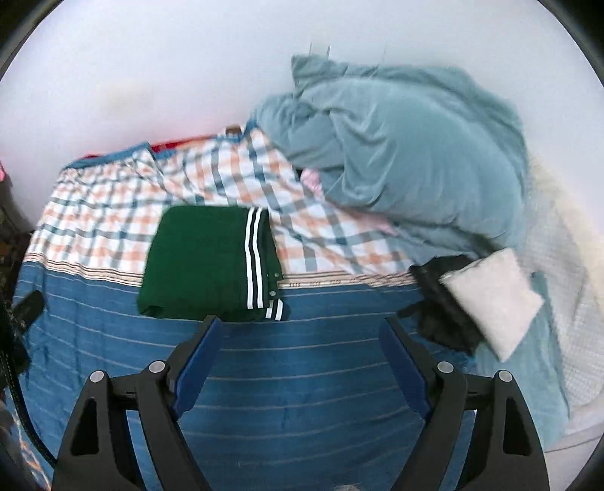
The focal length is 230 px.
(1) Estimate the true distance between the spot at pixel 439,167 and the crumpled teal duvet located at 407,151. Round it.
Solution: 11 cm
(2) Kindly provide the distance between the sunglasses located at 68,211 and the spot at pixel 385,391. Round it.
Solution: not in view
(3) nearer the camera? the spot at pixel 153,157 or the spot at pixel 412,421
Solution: the spot at pixel 412,421
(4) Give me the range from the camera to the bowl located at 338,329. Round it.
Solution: not in the image
(5) Pick the farther one: the spot at pixel 284,246 or the spot at pixel 221,383.
Solution: the spot at pixel 284,246
